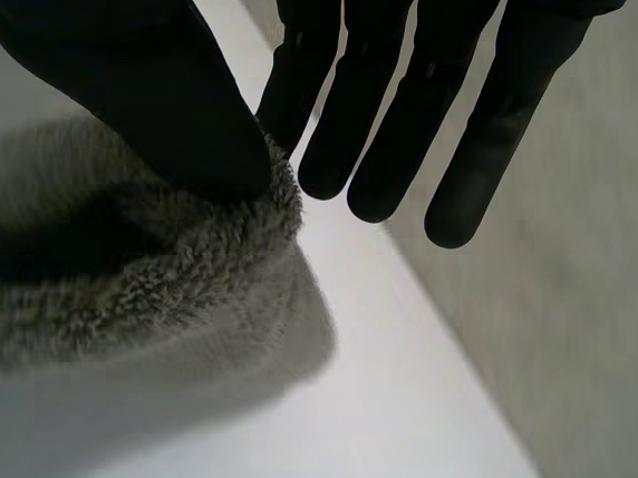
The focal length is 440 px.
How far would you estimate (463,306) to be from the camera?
2.008 ft

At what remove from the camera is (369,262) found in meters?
0.532

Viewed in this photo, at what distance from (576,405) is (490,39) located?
482 millimetres

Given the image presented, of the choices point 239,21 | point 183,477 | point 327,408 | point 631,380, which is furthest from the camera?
point 239,21

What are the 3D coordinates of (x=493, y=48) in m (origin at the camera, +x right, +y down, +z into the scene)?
(0.224, -0.245, 0.558)

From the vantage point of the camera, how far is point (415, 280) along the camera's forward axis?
63.5 cm

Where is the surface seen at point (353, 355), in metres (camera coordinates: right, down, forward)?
(0.029, 0.101, 0.381)

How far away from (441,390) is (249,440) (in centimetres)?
30.6

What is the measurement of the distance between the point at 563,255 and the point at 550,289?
0.150ft

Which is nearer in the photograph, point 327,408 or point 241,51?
point 327,408

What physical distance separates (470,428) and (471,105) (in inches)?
15.84

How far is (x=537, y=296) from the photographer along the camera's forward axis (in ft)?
1.866

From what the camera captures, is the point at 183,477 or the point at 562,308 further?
the point at 562,308

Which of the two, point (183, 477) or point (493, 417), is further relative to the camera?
point (493, 417)

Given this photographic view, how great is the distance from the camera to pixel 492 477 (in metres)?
0.473

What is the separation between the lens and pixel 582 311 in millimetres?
547

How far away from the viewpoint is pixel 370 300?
472 mm

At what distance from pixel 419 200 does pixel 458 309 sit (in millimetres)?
162

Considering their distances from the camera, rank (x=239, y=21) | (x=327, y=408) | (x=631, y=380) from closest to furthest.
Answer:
(x=327, y=408) → (x=631, y=380) → (x=239, y=21)

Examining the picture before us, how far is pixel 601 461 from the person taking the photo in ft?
1.822

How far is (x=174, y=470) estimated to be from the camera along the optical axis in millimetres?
205

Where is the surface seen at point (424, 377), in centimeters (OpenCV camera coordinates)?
(11.4, 14.9, 47.6)

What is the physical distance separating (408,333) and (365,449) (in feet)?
0.665
